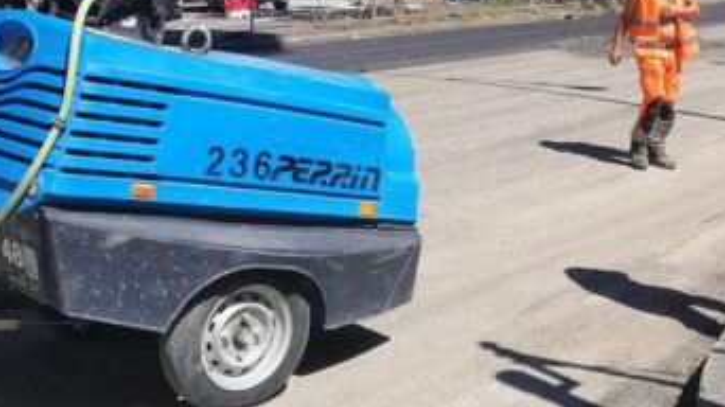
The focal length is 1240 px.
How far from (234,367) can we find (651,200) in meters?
4.50

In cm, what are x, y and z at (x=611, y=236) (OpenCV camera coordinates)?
(152, 21, 750)

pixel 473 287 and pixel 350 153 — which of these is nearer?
pixel 350 153

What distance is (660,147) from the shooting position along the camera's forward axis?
961 cm

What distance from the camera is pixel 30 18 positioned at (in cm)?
439

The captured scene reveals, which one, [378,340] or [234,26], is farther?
[234,26]

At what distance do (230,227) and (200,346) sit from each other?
44cm

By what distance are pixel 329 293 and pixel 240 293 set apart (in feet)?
1.21

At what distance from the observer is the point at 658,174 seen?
9.38m

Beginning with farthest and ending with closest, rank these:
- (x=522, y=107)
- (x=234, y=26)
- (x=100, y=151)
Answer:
1. (x=234, y=26)
2. (x=522, y=107)
3. (x=100, y=151)

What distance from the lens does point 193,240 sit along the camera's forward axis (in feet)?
14.5

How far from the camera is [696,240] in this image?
7410mm

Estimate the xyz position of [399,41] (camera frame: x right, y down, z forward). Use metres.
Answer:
(0.67, -2.95, 22.61)

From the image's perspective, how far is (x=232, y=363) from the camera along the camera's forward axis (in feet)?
15.8

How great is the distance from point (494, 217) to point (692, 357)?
8.83ft

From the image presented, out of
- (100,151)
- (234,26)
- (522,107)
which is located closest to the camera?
(100,151)

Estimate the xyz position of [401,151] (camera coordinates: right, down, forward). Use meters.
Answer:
(0.16, -0.21, 5.15)

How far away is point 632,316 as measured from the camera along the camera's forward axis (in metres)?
5.96

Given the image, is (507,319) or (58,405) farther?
(507,319)

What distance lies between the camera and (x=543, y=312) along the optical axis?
19.7 feet

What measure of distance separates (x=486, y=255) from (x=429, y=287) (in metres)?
0.72

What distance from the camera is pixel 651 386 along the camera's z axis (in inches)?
201

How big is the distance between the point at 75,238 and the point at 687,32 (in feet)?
21.1
